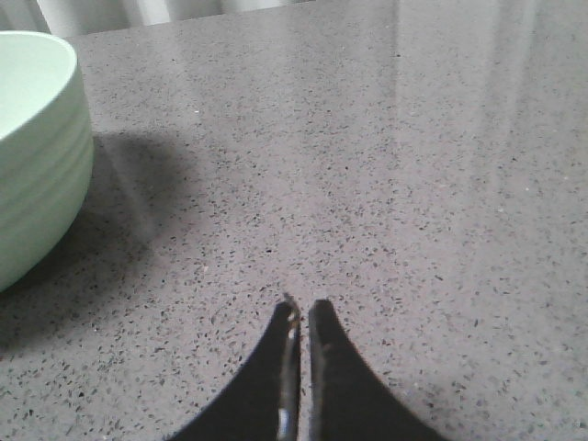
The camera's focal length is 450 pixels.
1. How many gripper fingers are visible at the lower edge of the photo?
There are two gripper fingers visible.
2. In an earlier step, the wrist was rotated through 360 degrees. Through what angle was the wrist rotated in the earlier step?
360 degrees
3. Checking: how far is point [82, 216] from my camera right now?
29.2 cm
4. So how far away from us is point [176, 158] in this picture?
33.3 cm
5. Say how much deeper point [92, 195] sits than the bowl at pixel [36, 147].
11.6 cm
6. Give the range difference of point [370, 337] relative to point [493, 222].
-4.5 cm
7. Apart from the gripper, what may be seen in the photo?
A pale green bowl and a speckled grey surface are in view, with a small pale area beyond the surface.
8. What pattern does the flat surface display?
Fine dark and light speckles
